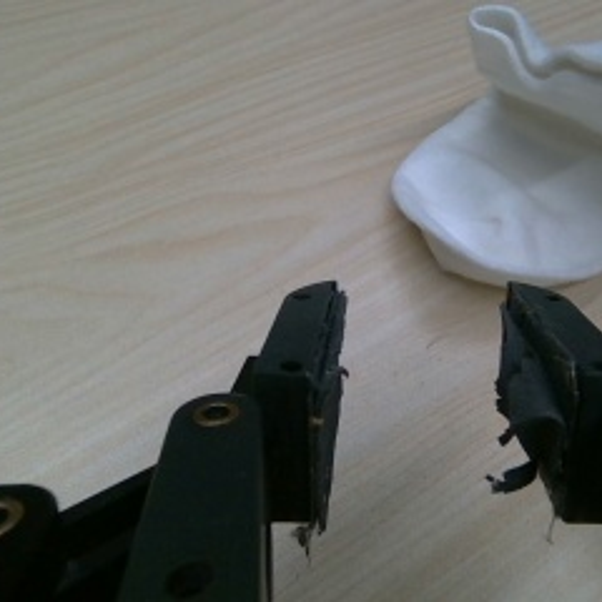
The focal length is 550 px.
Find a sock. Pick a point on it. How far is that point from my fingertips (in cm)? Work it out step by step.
Where the fingertips would meet: pixel (422, 337), depth ≈ 11.4 cm
Sock: pixel (530, 189), depth ≈ 18.2 cm
Forward = object depth − fingertip depth = 18.2 − 11.4 = 6.8 cm
Right of the fingertips ≈ 4.2 cm
Down from the fingertips ≈ -4.5 cm
Straight-line distance = √(forward² + right² + down²) = √(6.8² + 4.2² + (-4.5)²) = 9.2 cm
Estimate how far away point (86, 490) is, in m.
0.128
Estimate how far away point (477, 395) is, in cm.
15.1
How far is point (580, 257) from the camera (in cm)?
17.4
